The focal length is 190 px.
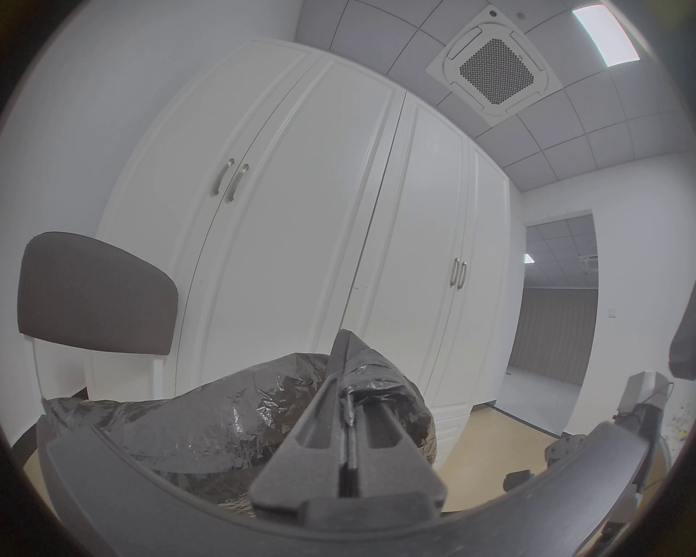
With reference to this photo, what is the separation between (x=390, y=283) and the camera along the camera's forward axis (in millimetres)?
550

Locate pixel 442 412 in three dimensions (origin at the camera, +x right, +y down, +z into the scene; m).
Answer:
(0.404, 0.566, 0.643)

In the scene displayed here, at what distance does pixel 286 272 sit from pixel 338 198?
0.808 feet

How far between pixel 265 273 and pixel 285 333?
15.6 centimetres

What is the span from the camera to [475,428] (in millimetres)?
1186

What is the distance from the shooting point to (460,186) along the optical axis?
664 mm

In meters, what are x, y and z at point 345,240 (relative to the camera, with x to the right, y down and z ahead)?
(-0.007, -0.106, 0.505)

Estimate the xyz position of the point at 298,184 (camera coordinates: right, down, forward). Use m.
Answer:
(-0.132, -0.253, 0.464)

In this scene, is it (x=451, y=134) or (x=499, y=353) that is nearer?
(x=451, y=134)

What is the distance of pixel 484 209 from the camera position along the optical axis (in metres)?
0.720

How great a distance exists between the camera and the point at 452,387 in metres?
0.657

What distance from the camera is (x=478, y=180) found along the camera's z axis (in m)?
0.713

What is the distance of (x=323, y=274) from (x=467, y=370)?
73.9 centimetres

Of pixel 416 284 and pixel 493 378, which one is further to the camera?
pixel 493 378

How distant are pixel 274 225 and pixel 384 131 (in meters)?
0.509

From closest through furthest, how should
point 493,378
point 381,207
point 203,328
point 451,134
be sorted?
point 203,328
point 381,207
point 451,134
point 493,378

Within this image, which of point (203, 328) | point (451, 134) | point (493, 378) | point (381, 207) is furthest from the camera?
point (493, 378)

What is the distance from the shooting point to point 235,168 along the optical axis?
40.7 centimetres

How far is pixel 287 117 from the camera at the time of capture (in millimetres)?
447

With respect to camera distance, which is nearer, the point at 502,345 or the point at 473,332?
the point at 473,332

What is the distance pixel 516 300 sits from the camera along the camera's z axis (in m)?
1.740

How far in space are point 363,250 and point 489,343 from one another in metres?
0.770

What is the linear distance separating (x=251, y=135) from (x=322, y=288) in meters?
0.484
